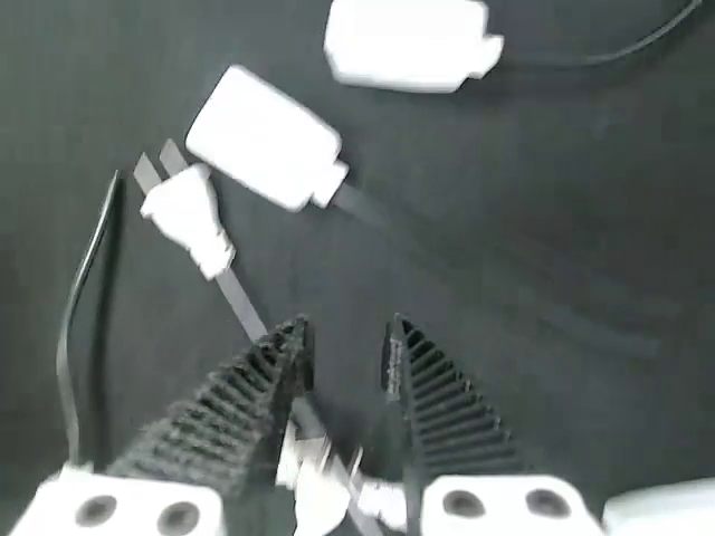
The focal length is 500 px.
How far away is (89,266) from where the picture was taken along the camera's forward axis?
20.7cm

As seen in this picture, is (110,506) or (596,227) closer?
(110,506)

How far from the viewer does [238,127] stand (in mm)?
181

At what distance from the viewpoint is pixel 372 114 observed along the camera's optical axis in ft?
0.643

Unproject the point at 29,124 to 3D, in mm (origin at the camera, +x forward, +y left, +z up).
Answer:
(206, 138, 59)

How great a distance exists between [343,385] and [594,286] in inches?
4.13

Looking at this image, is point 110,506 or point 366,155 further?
point 366,155

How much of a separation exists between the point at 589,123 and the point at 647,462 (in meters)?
0.132

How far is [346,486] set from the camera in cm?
20.4

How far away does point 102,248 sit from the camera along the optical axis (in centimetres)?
20.6

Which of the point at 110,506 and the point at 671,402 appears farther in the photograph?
the point at 671,402

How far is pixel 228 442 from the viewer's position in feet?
0.287

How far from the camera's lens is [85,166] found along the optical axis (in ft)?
0.674

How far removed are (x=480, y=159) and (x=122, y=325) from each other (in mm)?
159

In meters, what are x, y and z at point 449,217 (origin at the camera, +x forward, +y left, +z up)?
(0.195, -0.032, 0.020)

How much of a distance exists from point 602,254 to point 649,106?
0.187 ft

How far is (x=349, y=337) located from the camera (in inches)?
7.91

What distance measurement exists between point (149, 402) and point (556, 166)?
18.8cm

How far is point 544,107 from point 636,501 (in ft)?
0.504

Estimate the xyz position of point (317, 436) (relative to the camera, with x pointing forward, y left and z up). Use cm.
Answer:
(20.4, 2.0, -6.8)

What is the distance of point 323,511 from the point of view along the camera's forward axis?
205 mm
